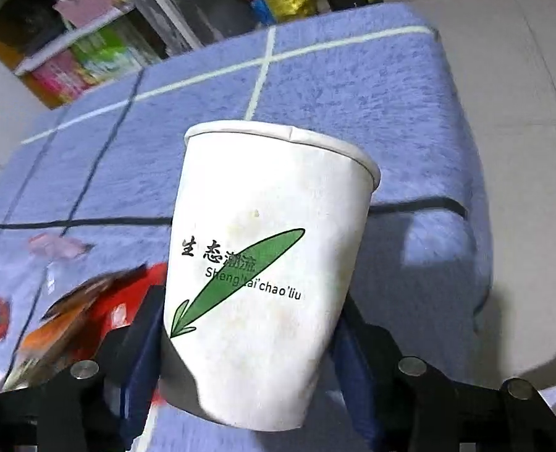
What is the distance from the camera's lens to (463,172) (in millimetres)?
185

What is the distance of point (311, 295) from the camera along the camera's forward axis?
0.299 ft

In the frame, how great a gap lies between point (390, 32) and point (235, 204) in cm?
24.0

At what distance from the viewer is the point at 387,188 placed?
19.3cm

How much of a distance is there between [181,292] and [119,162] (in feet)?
0.884

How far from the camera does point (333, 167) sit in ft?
0.298

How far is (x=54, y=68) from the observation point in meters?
1.067

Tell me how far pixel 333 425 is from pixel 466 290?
3.21 inches

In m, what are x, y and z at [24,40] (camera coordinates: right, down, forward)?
(-0.866, -0.633, 0.982)

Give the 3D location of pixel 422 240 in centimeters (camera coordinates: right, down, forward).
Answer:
(6.8, 0.8, 17.1)

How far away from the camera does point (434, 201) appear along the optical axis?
177 mm

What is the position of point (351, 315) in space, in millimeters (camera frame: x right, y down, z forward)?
(20, 24, 100)

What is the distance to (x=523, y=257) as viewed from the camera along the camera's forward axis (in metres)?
0.514

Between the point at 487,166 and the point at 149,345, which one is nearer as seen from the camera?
the point at 149,345

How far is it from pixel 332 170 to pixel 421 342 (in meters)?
0.097

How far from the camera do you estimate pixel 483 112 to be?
675 mm

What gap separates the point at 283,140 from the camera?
0.088 meters

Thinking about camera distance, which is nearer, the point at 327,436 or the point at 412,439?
the point at 412,439

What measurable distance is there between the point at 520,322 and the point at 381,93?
444 millimetres

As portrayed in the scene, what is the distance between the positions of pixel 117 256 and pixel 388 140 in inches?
7.84

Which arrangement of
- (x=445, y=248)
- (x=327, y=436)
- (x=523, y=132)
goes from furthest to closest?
(x=523, y=132) > (x=445, y=248) > (x=327, y=436)

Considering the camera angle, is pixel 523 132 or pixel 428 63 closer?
pixel 428 63

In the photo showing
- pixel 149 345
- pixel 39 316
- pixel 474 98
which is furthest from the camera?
pixel 474 98
